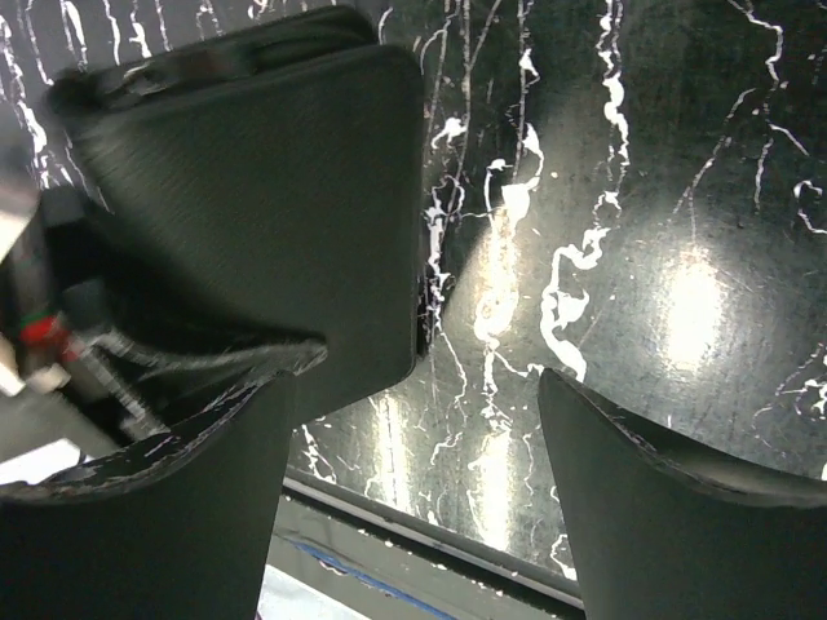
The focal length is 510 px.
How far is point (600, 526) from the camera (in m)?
0.100
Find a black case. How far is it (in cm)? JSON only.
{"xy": [251, 158], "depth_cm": 15.6}
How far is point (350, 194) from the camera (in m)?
0.185
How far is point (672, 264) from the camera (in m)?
0.229
